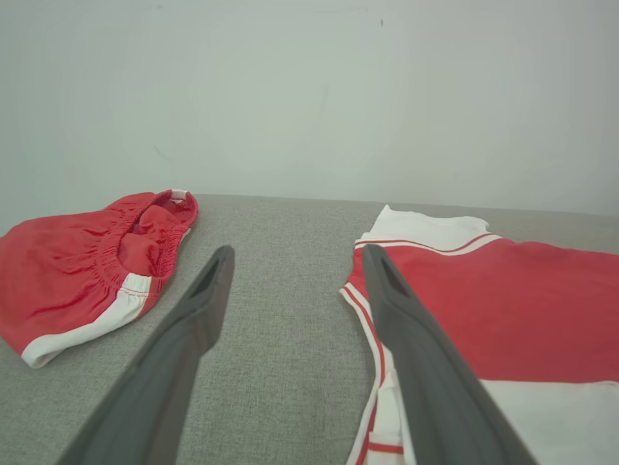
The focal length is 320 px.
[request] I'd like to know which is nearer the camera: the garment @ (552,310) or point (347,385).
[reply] point (347,385)
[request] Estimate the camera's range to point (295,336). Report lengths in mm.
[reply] approx. 232 mm
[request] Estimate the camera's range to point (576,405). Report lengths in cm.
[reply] approx. 18.8 cm
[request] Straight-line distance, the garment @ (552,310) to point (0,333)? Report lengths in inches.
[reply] approx. 17.0 in
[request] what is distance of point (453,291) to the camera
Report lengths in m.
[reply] approx. 0.268 m
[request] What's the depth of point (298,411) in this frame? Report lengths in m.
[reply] approx. 0.186 m
